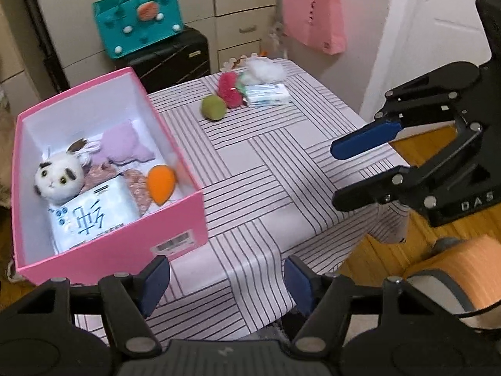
Pulling the orange sponge at (161, 177) toward the side edge of the photo it's farthest from: right or left?

right

If this photo were mirrored left to right, would the orange sponge at (161, 177) end up on the left half?

no

Someone sharing the camera's viewpoint is told to glance toward the pink box at (88, 109). With 12 o'clock straight ahead, should they glance nearer 9 o'clock or 3 o'clock?

9 o'clock

